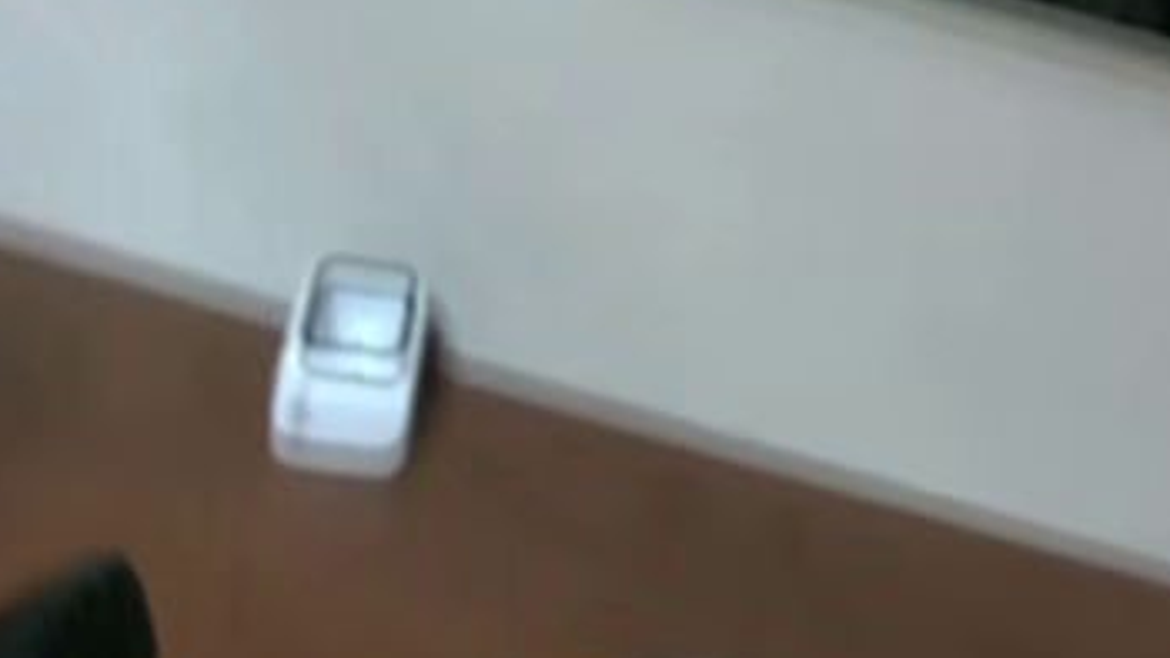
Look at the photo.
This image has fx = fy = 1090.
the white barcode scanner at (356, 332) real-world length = 15.3 centimeters
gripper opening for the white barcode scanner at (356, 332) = 9.1 centimeters
